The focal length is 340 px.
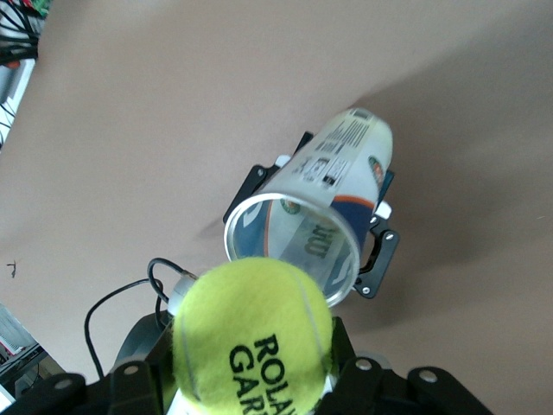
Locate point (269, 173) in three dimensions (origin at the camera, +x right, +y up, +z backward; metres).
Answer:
(-0.008, 0.029, -0.269)

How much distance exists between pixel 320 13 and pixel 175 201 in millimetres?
306

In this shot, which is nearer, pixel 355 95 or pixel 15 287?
pixel 355 95

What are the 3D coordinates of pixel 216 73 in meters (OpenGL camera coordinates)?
(-0.069, 0.150, -0.369)

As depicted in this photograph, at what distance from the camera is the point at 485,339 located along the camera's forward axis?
0.375m

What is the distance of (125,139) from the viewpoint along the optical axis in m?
0.469

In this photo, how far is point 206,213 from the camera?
467 mm

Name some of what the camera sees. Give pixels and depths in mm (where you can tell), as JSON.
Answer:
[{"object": "tube", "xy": [320, 217]}, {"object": "tennis ball", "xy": [253, 339], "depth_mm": 115}]

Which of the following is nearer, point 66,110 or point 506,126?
point 506,126

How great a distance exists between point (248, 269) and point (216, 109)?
0.297 meters

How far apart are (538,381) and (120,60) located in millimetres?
618

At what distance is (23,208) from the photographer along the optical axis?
2.214ft

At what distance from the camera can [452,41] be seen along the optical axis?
0.274 metres

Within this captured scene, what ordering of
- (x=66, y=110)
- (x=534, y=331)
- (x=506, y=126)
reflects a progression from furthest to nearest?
(x=66, y=110)
(x=534, y=331)
(x=506, y=126)

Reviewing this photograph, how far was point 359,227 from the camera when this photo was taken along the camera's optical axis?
163 mm

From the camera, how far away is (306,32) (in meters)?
0.313

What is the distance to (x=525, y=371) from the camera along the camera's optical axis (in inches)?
14.65

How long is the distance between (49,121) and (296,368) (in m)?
0.582
